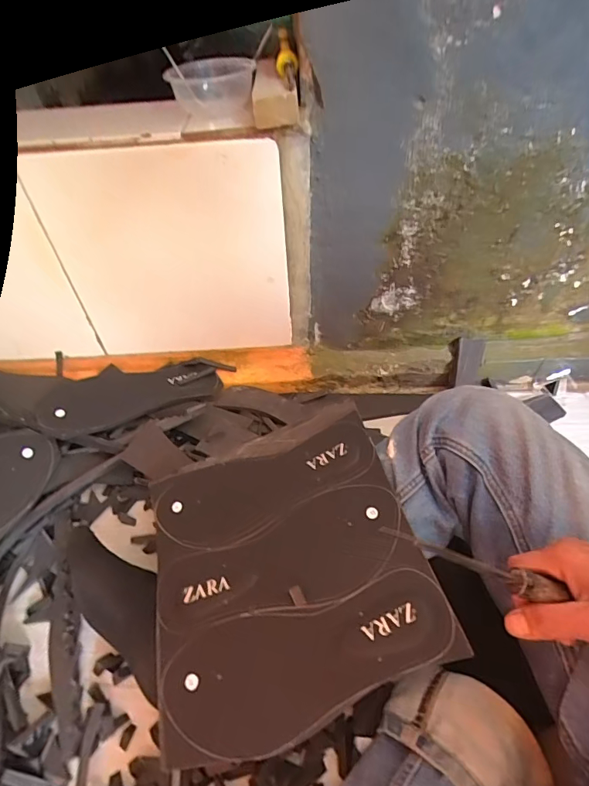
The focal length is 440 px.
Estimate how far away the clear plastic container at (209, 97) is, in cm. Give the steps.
Endpoints: (163, 77), (253, 77)
Physical size: about 11.1 cm
Apparent size = 253 - 163 = 90 px
Depth = focal length * physical size / apparent size = 440 * 11.1 / 90 = 54.3 cm
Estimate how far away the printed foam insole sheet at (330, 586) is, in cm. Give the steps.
Endpoints: (160, 751), (451, 609)
Physical size: about 31.4 cm
Apparent size = sqrt((451 - 160)^2 + (751 - 609)^2) = 324 px
Depth = focal length * physical size / apparent size = 440 * 31.4 / 324 = 42.6 cm
